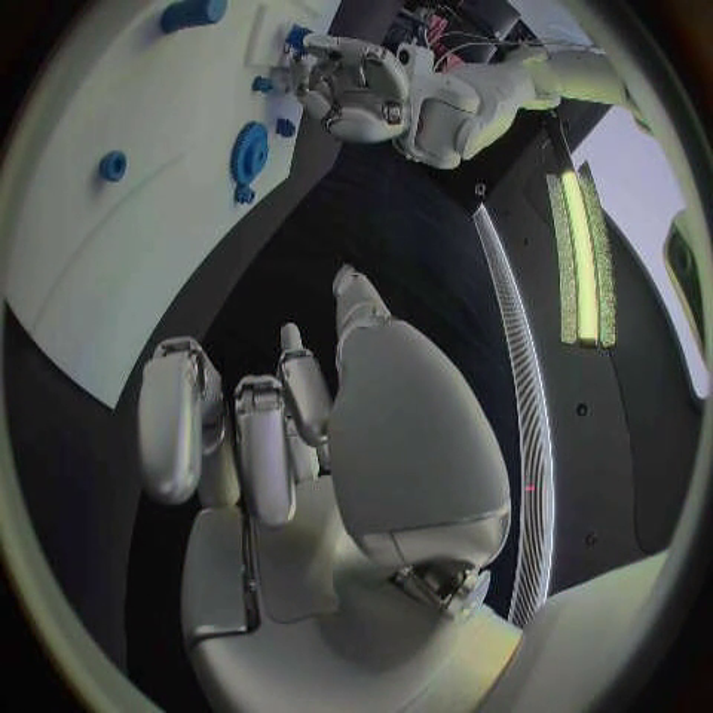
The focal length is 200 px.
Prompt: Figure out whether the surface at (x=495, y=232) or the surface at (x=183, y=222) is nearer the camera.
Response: surface at (x=183, y=222)

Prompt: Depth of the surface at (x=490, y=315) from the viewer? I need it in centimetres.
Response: 122.2

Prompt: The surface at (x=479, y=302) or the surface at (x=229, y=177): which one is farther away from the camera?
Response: surface at (x=479, y=302)

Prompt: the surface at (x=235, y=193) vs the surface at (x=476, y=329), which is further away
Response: surface at (x=476, y=329)

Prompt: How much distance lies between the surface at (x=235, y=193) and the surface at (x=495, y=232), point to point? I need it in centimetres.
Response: 226.5

